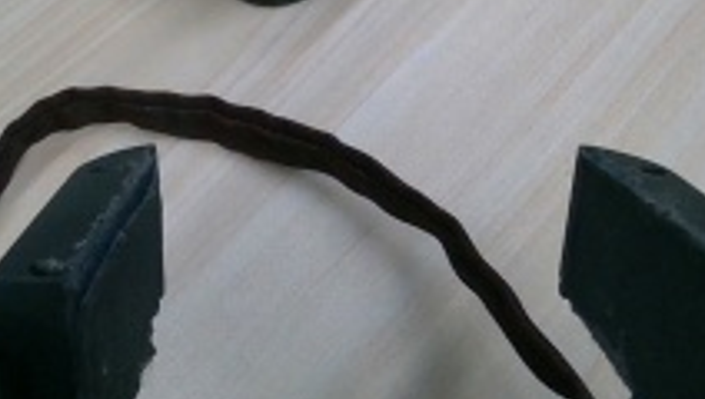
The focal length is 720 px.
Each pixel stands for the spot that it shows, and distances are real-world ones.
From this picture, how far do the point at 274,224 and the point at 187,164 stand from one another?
0.098 ft

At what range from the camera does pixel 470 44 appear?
7.93 inches

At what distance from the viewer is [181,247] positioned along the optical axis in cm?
17.8

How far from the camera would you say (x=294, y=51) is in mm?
204

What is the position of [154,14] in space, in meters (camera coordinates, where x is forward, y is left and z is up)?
(0.213, 0.060, 0.056)

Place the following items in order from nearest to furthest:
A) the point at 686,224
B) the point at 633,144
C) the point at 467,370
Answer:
the point at 686,224, the point at 467,370, the point at 633,144

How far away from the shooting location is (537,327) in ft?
0.540

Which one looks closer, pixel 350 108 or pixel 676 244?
pixel 676 244

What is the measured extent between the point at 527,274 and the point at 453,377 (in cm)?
3.0

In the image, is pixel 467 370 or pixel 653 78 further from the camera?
pixel 653 78

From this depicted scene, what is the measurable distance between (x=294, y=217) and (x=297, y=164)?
14 mm

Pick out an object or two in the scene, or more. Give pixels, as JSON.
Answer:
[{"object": "brown cord", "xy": [264, 128]}]

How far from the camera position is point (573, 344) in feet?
0.533

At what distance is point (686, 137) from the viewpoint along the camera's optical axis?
185 mm

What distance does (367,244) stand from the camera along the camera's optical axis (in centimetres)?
17.6

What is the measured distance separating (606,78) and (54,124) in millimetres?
150

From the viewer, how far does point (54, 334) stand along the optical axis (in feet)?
0.224

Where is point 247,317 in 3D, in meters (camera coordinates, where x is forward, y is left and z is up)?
(0.169, 0.025, -0.027)
